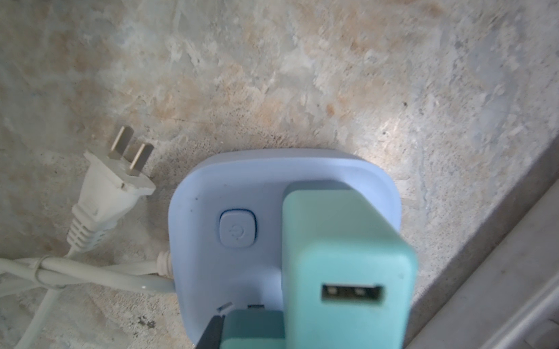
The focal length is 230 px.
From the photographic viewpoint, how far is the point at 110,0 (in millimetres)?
95

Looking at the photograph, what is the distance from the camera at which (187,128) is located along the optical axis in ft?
0.358

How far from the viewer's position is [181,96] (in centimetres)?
10.6

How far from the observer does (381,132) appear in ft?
0.399

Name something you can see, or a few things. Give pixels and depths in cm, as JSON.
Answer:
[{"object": "pale blue rounded socket block", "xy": [198, 199], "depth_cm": 8.6}, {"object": "teal USB charger", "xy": [343, 263], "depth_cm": 4.6}]

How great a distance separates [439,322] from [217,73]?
18.4 centimetres

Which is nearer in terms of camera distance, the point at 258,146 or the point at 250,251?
the point at 250,251

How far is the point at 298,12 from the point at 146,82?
7.3cm

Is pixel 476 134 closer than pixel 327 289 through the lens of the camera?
No

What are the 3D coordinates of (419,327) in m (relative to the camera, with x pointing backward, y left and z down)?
(-0.152, -0.090, 0.093)

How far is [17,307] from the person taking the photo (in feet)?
0.377

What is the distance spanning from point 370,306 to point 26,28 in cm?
16.1

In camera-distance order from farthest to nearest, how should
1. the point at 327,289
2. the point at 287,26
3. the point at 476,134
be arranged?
the point at 476,134, the point at 287,26, the point at 327,289

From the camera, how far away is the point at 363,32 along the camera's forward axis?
0.111 metres

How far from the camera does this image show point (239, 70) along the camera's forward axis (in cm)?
10.7

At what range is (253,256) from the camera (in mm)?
92

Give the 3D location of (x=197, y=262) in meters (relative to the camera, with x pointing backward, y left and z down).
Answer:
(-0.091, 0.036, 0.035)
